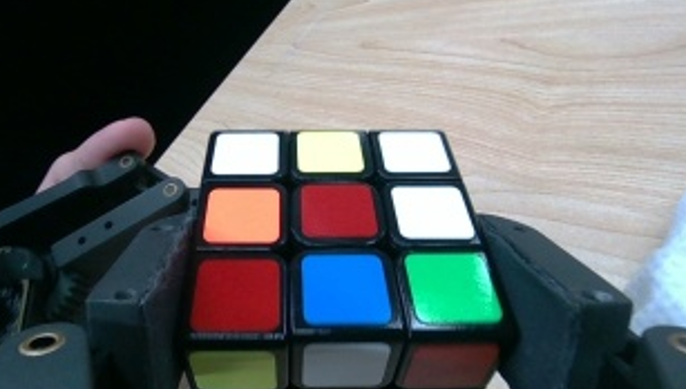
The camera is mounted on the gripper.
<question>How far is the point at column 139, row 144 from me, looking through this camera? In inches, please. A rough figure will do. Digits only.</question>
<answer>7</answer>
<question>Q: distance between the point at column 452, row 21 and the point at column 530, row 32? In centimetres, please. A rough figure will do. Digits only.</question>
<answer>6</answer>
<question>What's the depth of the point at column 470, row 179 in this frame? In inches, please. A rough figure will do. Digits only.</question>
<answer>10</answer>
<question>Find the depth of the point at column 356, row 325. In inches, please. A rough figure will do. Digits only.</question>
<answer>3</answer>
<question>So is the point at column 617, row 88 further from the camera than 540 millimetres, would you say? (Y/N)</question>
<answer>N</answer>
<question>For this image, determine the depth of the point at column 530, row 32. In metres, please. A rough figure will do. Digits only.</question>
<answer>0.29</answer>
